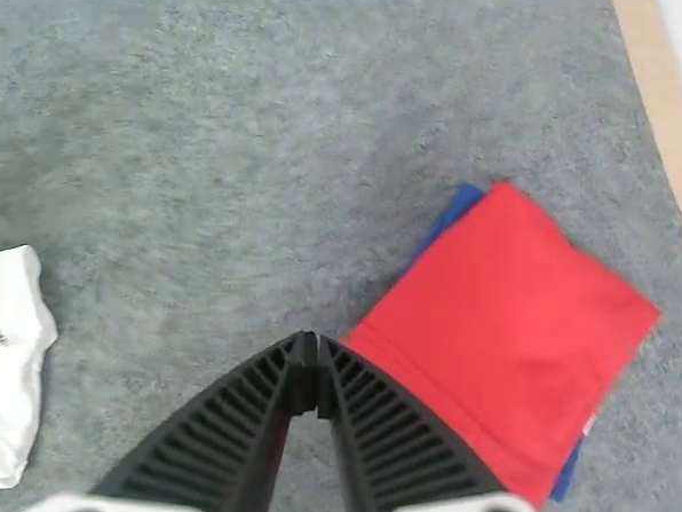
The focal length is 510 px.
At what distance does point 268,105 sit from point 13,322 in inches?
8.13

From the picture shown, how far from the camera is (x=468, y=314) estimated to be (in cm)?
31.4

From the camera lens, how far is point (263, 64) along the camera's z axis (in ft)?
1.22

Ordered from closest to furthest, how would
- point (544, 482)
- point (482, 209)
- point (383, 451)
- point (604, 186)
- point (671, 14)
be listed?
1. point (383, 451)
2. point (544, 482)
3. point (482, 209)
4. point (604, 186)
5. point (671, 14)

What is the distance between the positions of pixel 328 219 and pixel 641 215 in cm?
24.9

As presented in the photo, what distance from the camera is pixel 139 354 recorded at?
313mm

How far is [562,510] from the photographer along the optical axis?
0.34 m

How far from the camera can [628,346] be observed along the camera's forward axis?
0.33m

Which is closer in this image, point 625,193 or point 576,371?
point 576,371

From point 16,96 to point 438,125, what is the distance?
11.23 inches

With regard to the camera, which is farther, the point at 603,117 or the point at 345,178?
the point at 603,117

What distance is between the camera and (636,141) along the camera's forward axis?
0.42 m

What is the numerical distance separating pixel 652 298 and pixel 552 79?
0.19 meters

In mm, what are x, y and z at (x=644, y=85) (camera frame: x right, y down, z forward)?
(257, -144, 435)

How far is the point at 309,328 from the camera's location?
33.4cm

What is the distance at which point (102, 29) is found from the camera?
1.164 ft

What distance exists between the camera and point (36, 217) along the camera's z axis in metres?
0.32

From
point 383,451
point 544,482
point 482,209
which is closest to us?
point 383,451

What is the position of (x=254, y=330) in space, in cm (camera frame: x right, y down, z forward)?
(-5.5, 4.7, 32.7)

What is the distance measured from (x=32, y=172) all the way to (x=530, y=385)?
334 millimetres

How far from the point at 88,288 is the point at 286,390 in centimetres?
24.5

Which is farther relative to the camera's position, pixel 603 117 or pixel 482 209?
pixel 603 117

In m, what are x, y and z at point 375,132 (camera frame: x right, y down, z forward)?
(0.025, -0.090, 0.375)
